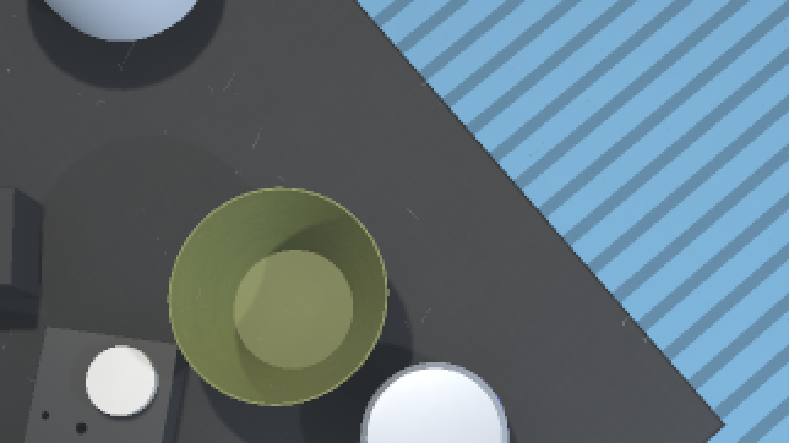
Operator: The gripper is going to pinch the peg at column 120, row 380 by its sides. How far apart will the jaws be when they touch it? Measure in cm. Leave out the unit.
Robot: 4.0
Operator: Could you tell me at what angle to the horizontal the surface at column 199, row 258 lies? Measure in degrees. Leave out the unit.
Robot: 68
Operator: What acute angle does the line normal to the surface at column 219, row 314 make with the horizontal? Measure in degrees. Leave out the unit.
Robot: 23
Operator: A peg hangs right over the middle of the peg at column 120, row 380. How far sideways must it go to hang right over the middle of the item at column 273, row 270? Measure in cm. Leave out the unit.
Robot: 10.5
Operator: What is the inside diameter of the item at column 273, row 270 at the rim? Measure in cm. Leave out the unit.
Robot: 12.2
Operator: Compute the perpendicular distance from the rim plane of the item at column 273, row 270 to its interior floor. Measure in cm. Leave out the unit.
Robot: 6.0
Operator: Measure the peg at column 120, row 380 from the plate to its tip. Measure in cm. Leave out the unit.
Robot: 0.8
